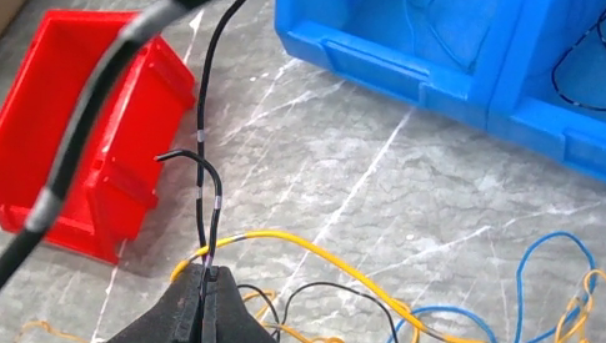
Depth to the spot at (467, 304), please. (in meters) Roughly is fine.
Around 0.33 m

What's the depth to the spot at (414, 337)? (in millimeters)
Around 329 mm

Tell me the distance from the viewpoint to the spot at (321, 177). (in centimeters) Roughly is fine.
Around 39 cm

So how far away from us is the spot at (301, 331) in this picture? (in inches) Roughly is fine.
Around 14 in

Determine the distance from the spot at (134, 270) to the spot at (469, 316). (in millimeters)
Around 237 mm

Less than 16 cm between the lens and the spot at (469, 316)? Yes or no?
No

